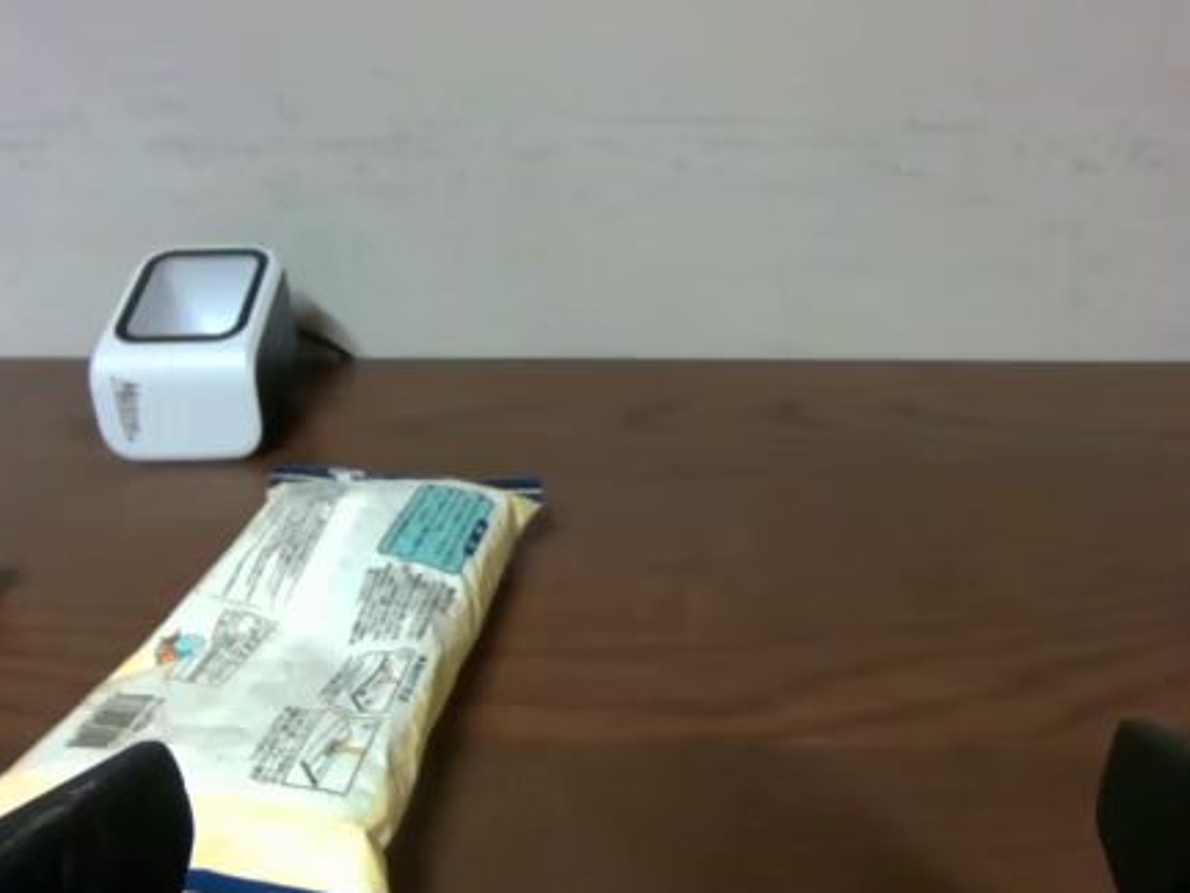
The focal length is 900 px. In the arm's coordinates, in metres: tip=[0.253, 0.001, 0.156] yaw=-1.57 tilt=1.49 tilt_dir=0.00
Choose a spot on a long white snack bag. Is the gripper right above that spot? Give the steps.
Long white snack bag: pixel (285, 684)
Spot straight below the gripper: below the image
Error right in the image ≈ -0.114 m
Error up in the image ≈ 0.154 m
Image right, in the arm's axes = (cos(yaw), sin(yaw)) = (cos(-1.57), sin(-1.57)) = (0.001, -1.000)
Image up, in the arm's axes = (-sin(yaw), cos(yaw)) = (1.000, 0.001)
Move = error right × image right + error up × image up = -0.114 × (0.001, -1.000) + 0.154 × (1.000, 0.001) = (0.154, 0.114) m
Goal = tip + move = (0.253, 0.001) + (0.154, 0.114) = (0.407, 0.115) m
Length of the move = √(0.154² + 0.114²) = 0.192 m
Lined up (within 0.02 m)? 0.192 ≥ 0.02, so no
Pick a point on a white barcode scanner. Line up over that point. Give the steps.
White barcode scanner: pixel (191, 359)
Spot straight below the gripper: below the image
Error right in the image ≈ -0.233 m
Error up in the image ≈ 0.371 m
Image right, in the arm's axes = (cos(yaw), sin(yaw)) = (cos(-1.57), sin(-1.57)) = (0.001, -1.000)
Image up, in the arm's axes = (-sin(yaw), cos(yaw)) = (1.000, 0.001)
Move = error right × image right + error up × image up = -0.233 × (0.001, -1.000) + 0.371 × (1.000, 0.001) = (0.371, 0.233) m
Goal = tip + move = (0.253, 0.001) + (0.371, 0.233) = (0.624, 0.234) m
Length of the move = √(0.371² + 0.233²) = 0.438 m
Lined up before the move (within 0.02 m)? 0.438 ≥ 0.02, so no
